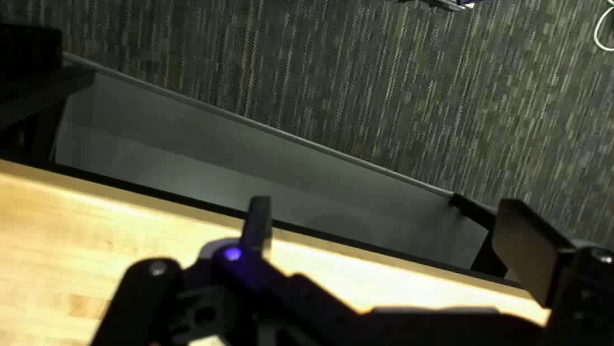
- How far from the camera would you say the surface at (571, 205) is?
- 2.00 m
- I need to know which is nearer the camera, the surface at (197, 8) or the surface at (534, 25).
- the surface at (197, 8)
- Find the difference in distance from the camera, the surface at (312, 198) versus the surface at (138, 59).
- 0.36 m
- How far is the surface at (444, 119) from where the picture was taken?
- 1.67 m
